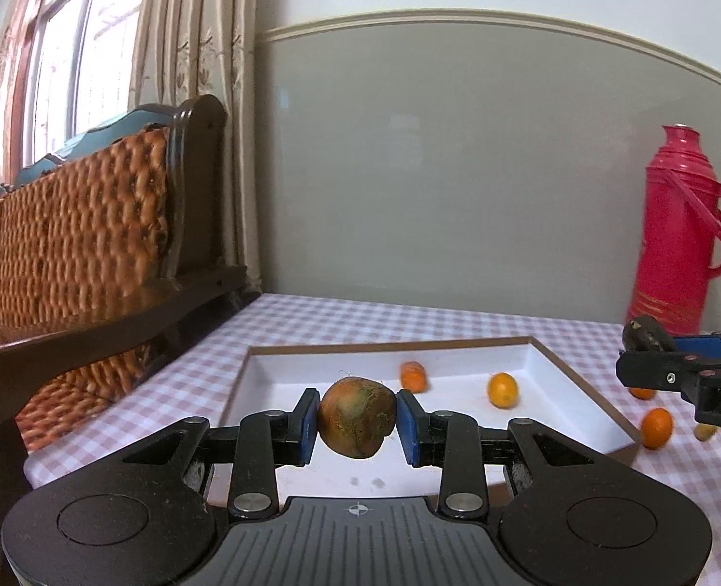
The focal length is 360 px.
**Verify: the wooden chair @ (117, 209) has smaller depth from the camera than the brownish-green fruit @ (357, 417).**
No

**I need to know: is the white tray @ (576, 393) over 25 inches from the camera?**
No

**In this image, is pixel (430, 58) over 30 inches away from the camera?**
No

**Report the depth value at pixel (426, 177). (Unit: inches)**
23.9 inches from the camera.

